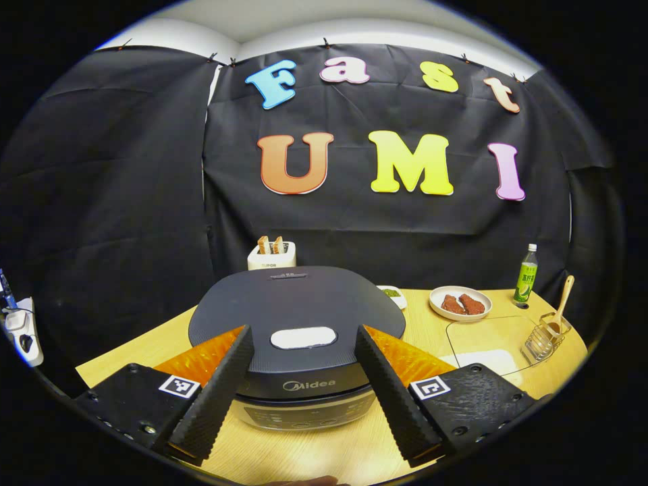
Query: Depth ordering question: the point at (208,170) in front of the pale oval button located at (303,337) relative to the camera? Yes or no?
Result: No.
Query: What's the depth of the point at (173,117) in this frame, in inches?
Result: Around 24 inches.
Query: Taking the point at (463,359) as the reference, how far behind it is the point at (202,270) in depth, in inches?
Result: Around 23 inches.
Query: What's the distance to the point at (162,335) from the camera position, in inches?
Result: Around 13 inches.
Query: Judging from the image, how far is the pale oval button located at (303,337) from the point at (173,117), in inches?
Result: Around 41 inches.
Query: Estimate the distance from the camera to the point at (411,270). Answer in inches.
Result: Around 31 inches.
